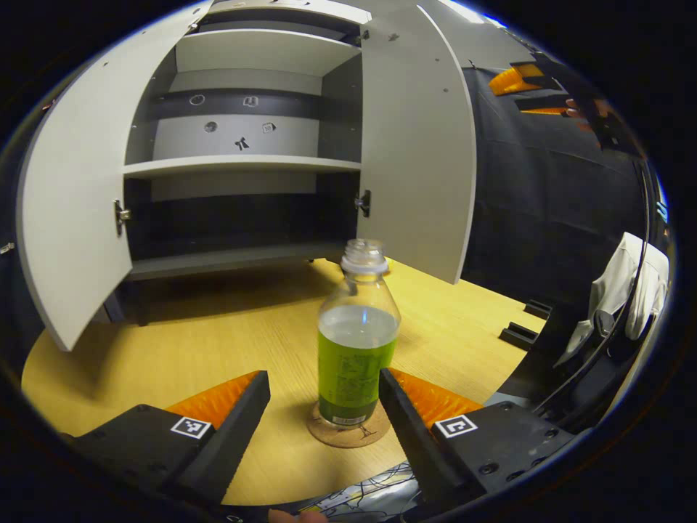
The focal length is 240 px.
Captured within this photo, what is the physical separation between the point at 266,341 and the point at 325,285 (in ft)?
0.86

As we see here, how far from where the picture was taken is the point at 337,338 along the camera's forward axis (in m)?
0.16

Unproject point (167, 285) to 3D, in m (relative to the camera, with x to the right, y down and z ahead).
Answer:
(-0.470, 0.069, 0.469)

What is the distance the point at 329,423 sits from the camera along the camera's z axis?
0.21 m

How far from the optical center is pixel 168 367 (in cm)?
23.5

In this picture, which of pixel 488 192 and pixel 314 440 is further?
pixel 488 192

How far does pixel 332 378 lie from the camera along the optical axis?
0.17m

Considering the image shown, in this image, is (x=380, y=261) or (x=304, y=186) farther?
(x=304, y=186)

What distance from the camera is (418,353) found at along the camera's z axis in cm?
36.0

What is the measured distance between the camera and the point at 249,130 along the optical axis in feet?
1.72

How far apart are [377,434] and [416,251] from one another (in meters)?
0.32

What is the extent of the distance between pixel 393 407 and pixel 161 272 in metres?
0.38

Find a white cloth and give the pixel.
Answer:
[622,286]

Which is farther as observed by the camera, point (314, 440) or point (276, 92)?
point (276, 92)

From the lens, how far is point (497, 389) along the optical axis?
265 millimetres

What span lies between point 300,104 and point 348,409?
2.770 ft

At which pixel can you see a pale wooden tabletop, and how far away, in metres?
(208, 341), 0.319 metres

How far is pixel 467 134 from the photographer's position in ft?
0.83

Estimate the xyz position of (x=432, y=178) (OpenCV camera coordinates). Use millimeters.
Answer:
(133, -146, 325)
